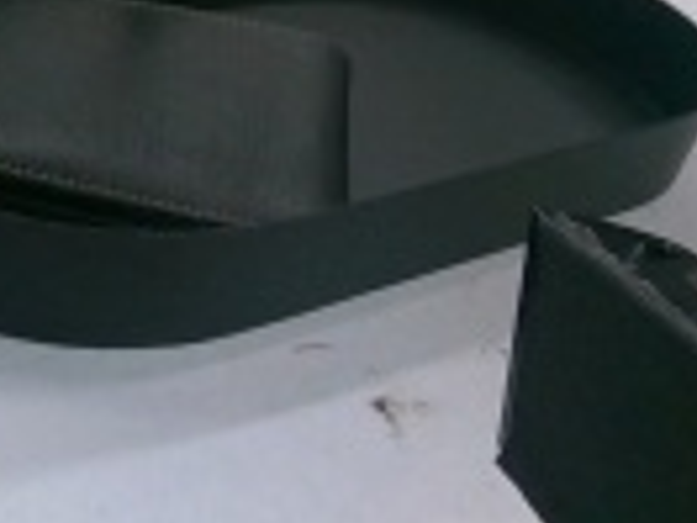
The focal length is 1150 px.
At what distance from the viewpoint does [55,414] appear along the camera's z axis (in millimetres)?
217

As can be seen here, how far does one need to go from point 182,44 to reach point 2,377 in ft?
0.430

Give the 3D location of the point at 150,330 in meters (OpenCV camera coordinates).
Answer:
(-0.042, 0.014, 0.238)

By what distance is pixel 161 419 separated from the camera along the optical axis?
22.5 cm

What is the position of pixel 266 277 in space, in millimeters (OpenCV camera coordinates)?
(-18, 3, 247)

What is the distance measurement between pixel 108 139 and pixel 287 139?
4.7cm

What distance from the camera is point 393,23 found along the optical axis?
1.376ft

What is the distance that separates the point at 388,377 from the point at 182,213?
2.29 inches

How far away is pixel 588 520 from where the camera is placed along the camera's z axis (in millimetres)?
104

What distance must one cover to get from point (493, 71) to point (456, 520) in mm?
214

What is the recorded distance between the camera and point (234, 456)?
224mm

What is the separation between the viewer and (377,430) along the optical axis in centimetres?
24.3

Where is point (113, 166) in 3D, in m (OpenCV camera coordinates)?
(-0.055, -0.022, 0.265)

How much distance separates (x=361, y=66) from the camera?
384 mm

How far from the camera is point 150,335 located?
239 millimetres

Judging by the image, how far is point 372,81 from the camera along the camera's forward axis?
1.236ft
